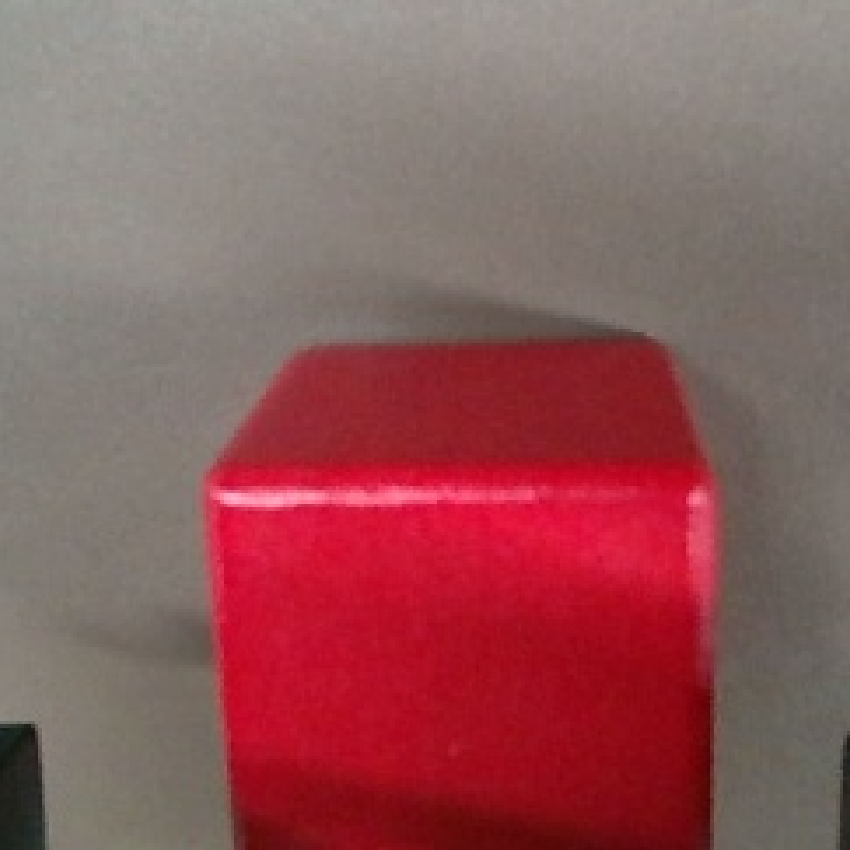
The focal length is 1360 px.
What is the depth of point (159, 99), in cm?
16.9
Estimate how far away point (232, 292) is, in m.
0.17
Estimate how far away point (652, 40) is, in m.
0.17
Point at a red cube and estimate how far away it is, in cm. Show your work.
Location: (466, 620)
Opposite edges: (215, 635), (715, 622)
Size in pixels = sqrt((715 - 215)^2 + (635 - 622)^2) = 500 px
True size: about 4.9 cm
Distance = focal length * true size / size in pixels = 1360 * 4.9 / 500 = 13.3 cm
